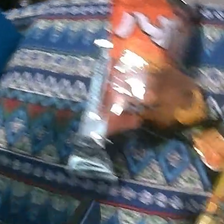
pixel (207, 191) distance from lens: 20.6cm
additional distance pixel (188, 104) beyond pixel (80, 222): 12.4cm
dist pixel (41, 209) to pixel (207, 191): 16.3cm
